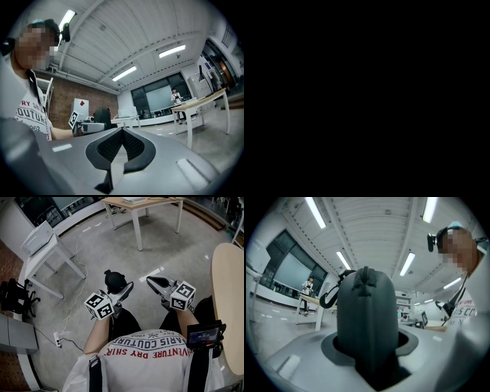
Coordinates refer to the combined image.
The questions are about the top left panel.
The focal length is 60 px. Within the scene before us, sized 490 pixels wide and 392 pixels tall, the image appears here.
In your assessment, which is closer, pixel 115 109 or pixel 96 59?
pixel 96 59

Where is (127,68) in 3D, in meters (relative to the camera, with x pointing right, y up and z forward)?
(0.259, 1.474, 2.584)

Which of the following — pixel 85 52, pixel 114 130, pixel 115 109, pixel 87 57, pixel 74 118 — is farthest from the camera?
pixel 115 109

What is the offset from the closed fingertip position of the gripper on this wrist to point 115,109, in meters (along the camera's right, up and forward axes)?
(-0.444, -0.696, 3.858)

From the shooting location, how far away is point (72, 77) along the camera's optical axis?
1879 millimetres

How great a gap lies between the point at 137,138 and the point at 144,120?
3651 mm

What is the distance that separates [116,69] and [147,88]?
2493 millimetres

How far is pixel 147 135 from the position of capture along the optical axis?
7.1 cm

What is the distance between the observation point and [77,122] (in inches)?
6.45

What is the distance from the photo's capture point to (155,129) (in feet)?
6.93

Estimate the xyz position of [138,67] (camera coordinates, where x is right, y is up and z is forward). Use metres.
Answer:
(0.832, 1.568, 2.583)

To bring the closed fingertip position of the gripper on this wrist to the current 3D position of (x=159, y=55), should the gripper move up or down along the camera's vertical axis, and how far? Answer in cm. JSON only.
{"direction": "up", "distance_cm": 162.2}

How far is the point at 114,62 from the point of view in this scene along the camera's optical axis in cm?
218.0

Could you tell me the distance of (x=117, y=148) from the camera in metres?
0.09

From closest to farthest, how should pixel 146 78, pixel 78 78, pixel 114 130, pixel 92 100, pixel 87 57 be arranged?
pixel 114 130 < pixel 87 57 < pixel 78 78 < pixel 92 100 < pixel 146 78

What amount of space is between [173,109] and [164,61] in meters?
2.55

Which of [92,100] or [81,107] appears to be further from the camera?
[92,100]

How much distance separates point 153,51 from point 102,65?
2.19m

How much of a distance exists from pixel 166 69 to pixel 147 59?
1.58 metres

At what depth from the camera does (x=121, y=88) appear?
14.253 feet

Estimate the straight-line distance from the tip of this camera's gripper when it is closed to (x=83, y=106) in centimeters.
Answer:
204.5

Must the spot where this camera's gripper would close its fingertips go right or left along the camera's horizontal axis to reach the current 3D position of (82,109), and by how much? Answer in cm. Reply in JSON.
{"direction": "left", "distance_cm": 127.6}

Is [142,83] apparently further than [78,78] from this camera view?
Yes

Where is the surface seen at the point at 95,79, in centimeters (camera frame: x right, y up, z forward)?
(-146.7, 105.5, 287.1)

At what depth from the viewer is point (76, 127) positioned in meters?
0.15

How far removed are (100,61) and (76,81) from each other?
4.513 feet

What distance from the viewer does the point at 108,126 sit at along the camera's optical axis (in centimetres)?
17.6
